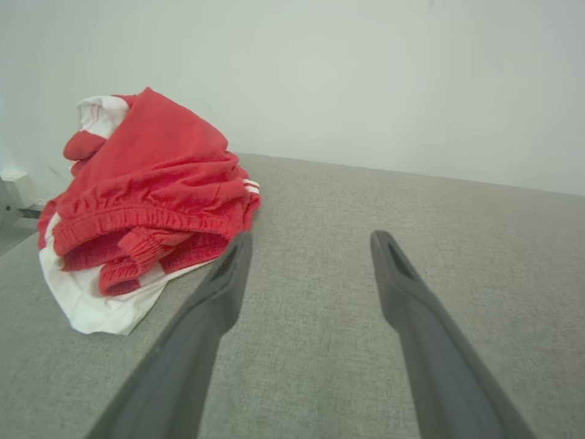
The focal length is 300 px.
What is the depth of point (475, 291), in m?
0.245
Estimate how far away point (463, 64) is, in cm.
53.2
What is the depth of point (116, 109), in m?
0.267
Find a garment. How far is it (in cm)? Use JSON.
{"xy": [152, 209], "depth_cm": 22.3}
